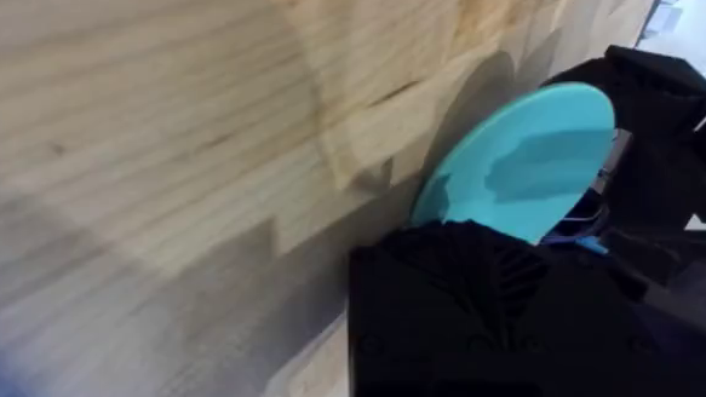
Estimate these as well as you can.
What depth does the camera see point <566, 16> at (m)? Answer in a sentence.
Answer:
Its depth is about 0.278 metres.
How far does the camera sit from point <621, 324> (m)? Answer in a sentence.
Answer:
It's 0.138 metres away.
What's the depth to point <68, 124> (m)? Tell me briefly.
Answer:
Maybe 0.063 metres.
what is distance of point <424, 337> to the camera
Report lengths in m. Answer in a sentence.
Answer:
Point <424, 337> sits about 0.131 metres away.
